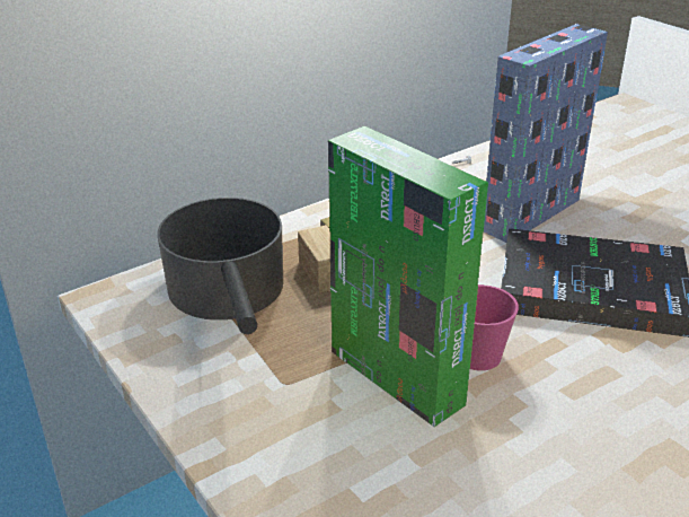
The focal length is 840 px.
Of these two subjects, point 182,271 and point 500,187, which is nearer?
point 182,271

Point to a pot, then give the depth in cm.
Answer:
(222, 241), 124.7 cm

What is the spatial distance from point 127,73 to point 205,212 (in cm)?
40.6

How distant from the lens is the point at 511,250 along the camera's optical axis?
1207 mm

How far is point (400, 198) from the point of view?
33.44 inches

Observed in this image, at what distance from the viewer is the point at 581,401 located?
3.265ft

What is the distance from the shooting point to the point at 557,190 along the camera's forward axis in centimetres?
132.2

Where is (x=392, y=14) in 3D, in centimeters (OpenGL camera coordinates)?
(10.1, 51.1, -176.6)

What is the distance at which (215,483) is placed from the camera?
890mm

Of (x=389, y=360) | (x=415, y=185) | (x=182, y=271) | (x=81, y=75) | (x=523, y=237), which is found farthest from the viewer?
(x=81, y=75)

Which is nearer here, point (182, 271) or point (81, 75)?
point (182, 271)

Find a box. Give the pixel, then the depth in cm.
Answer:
[541,128], 121.2 cm

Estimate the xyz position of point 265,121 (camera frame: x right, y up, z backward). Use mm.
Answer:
(-160, 277, -1695)

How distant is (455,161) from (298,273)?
1.390 ft

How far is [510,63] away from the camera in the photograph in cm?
114.8

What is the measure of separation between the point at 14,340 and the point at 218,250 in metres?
1.409

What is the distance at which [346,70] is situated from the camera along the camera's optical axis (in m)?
1.760

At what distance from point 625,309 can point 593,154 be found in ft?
1.685

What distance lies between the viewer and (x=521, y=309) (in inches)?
44.41

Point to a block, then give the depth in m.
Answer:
(316, 256), 1.154 m
